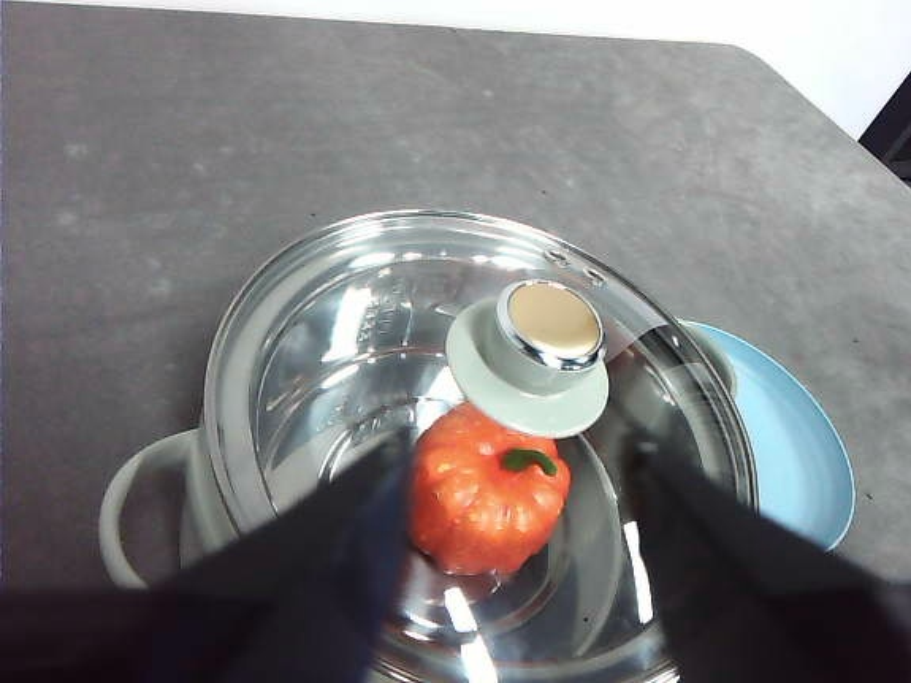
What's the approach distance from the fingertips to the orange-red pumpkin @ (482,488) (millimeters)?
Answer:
approx. 155 mm
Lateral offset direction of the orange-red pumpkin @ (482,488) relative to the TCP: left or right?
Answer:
left
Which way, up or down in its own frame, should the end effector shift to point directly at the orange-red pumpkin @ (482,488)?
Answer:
down
